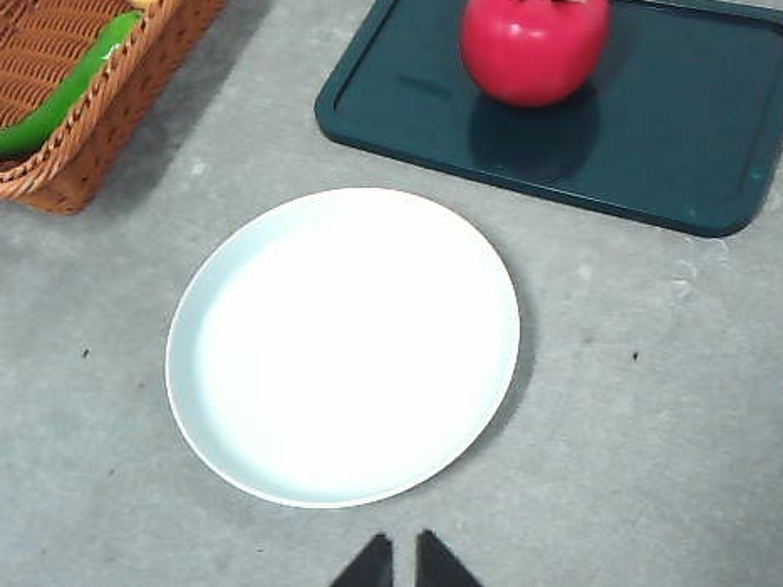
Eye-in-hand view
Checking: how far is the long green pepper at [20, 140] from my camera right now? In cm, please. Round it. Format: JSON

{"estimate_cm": 46}

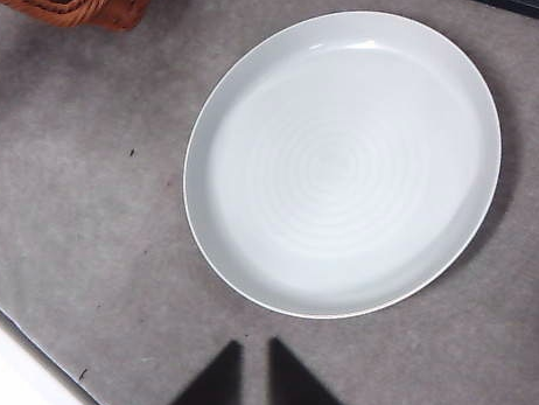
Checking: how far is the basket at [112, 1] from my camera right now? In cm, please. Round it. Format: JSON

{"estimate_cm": 37}

